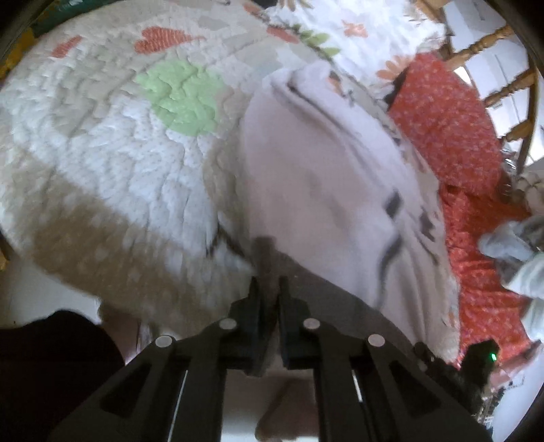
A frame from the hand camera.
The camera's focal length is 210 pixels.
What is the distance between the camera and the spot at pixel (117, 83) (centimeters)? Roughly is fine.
~11 cm
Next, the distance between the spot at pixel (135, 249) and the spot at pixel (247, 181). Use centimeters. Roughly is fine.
~9 cm
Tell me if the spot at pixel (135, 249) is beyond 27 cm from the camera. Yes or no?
no
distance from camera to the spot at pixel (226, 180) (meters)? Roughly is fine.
~0.15 m
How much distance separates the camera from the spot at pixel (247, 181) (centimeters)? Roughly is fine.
~16 cm
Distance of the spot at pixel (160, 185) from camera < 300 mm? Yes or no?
yes
